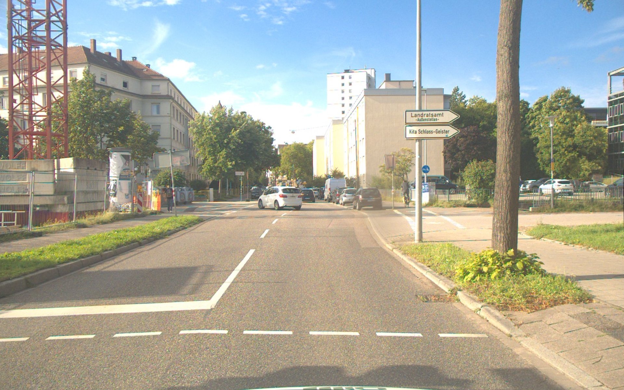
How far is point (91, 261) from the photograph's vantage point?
1169 centimetres

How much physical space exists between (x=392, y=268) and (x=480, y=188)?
1025 inches

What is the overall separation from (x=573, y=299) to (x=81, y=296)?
6945 mm

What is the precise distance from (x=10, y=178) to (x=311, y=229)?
15170 mm

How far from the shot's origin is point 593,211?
87.4 feet

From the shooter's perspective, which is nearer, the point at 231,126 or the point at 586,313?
the point at 586,313

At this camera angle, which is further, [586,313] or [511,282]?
[511,282]

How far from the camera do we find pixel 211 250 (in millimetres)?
13617

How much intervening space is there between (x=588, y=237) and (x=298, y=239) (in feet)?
25.3

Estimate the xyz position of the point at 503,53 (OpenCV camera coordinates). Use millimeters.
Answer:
(2706, -1907, 7607)

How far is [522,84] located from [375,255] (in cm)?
558

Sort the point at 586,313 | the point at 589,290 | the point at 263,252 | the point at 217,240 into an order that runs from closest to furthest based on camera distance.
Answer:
the point at 586,313 → the point at 589,290 → the point at 263,252 → the point at 217,240

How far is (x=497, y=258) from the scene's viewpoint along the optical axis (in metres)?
7.76

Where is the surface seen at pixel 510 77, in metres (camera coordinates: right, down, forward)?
(2.79, -1.57, 7.57)

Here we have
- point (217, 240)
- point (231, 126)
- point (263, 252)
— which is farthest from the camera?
point (231, 126)

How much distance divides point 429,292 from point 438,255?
9.39 ft

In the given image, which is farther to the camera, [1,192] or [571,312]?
[1,192]

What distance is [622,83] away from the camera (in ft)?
257

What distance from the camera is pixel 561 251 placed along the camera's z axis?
1105cm

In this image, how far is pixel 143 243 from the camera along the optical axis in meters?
15.4

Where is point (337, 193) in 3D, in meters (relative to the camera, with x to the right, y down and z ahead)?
(2.06, 0.20, 52.12)

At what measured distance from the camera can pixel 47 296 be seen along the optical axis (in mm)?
8238

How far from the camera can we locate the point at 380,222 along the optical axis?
2109 cm
